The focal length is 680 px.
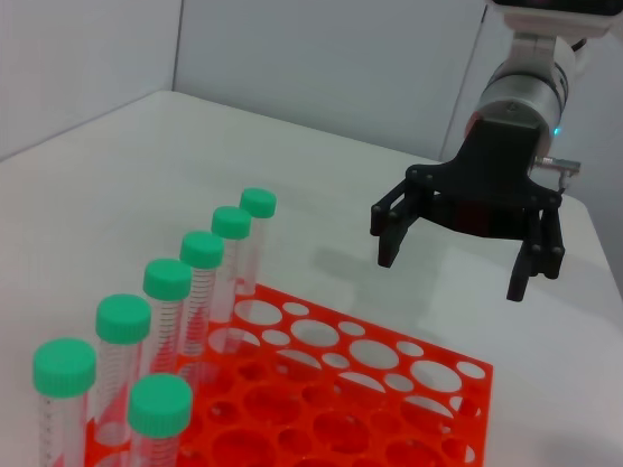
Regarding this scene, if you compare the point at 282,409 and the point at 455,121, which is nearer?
the point at 282,409

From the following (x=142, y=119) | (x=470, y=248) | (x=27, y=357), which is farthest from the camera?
(x=142, y=119)

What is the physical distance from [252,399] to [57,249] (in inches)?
9.81

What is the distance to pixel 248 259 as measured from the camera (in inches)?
15.52

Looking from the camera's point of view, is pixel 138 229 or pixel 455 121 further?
pixel 455 121

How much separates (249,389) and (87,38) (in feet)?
1.651

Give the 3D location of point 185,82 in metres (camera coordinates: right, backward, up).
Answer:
(-0.176, -0.950, 0.211)

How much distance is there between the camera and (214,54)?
36.53 inches

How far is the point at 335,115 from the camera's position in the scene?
3.058 feet

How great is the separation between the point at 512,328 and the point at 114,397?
0.374m

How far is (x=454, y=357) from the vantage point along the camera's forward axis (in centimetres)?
40.6

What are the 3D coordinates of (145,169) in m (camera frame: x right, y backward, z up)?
(-0.167, -0.682, 0.064)

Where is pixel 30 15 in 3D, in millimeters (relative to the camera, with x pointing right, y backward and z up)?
(-246, -599, 192)

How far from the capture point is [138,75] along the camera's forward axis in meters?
0.845

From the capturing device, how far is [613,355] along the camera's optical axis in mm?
559

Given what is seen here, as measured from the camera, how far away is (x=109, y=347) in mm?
261

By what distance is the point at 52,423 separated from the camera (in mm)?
234

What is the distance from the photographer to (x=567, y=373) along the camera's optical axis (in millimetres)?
518

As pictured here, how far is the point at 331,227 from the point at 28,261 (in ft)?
0.919

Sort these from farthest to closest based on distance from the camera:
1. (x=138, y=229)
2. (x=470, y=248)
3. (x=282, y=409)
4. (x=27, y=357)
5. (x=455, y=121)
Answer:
(x=455, y=121)
(x=470, y=248)
(x=138, y=229)
(x=27, y=357)
(x=282, y=409)

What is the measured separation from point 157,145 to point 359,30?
31.3 centimetres

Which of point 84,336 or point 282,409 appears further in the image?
point 84,336

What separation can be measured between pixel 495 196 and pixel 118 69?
548 mm
